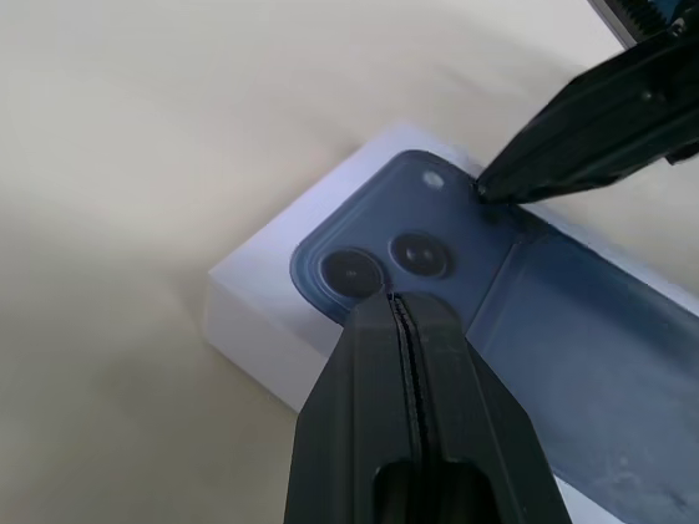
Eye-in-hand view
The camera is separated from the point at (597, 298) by 13.6 centimetres.
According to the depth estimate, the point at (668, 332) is 13.6 centimetres from the camera.
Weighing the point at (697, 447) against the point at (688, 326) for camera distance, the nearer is the point at (697, 447).
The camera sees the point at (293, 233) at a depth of 12.0 centimetres.
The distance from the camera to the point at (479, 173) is 15.3 centimetres.
